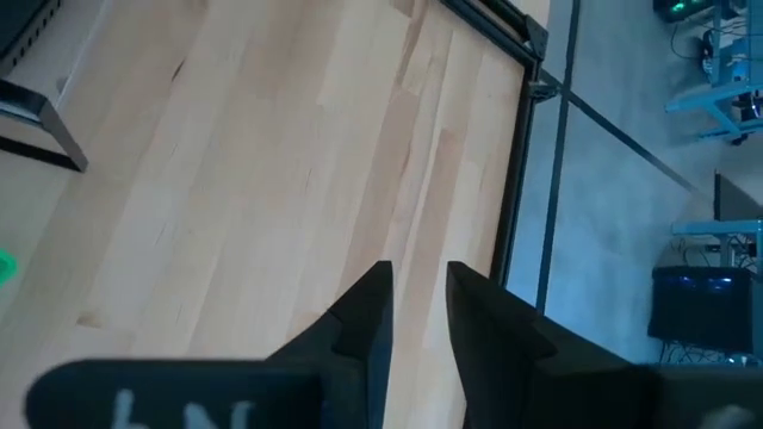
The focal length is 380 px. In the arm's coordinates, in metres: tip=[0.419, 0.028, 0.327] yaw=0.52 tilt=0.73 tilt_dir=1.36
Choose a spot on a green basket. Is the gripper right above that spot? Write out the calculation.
Green basket: pixel (6, 260)
Going straight down, the gripper lands at: (224, 275)
Gap right in the picture ~ -0.165 m
Gap up in the picture ~ 0.012 m
Picture right, in the arm's axes = (cos(yaw), sin(yaw)) = (cos(0.52), sin(0.52)) = (0.868, 0.497)
Picture up, in the arm's axes = (-sin(yaw), cos(yaw)) = (-0.497, 0.868)
Move = gap right * picture right + gap up * picture up = -0.165 * (0.868, 0.497) + 0.012 * (-0.497, 0.868) = (-0.149, -0.072) m
Target = tip + move = (0.419, 0.028) + (-0.149, -0.072) = (0.270, -0.044) m
Distance to move = sqrt((-0.149)**2 + (-0.072)**2) = 0.165 m
Lined up (within 0.02 m)? 0.165 >= 0.02, so no
